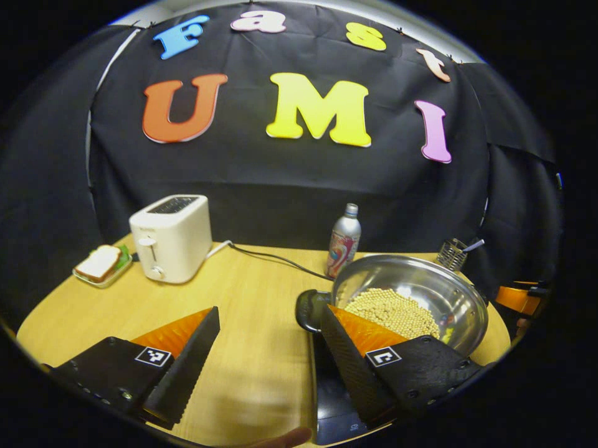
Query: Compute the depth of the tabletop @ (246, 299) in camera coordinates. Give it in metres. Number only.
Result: 0.331
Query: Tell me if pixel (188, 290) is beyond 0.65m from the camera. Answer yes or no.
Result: No.
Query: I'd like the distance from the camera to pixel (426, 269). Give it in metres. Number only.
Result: 0.318
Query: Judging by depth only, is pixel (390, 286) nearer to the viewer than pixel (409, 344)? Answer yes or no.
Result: No.
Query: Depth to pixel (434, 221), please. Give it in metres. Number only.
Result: 0.720
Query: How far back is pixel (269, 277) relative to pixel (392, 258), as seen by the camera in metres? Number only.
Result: 0.085
